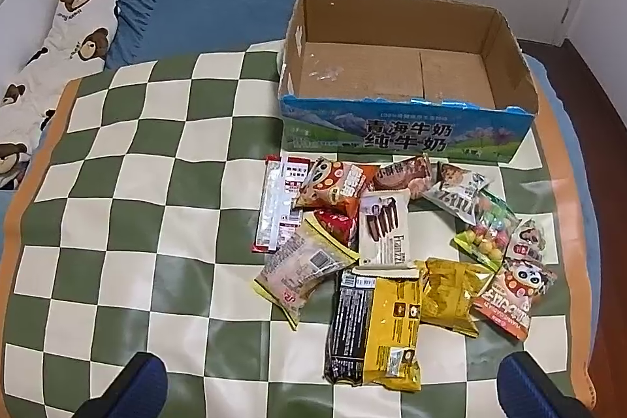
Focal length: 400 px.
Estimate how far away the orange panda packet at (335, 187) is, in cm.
50.2
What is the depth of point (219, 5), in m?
1.291
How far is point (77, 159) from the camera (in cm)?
52.5
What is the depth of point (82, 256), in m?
0.465
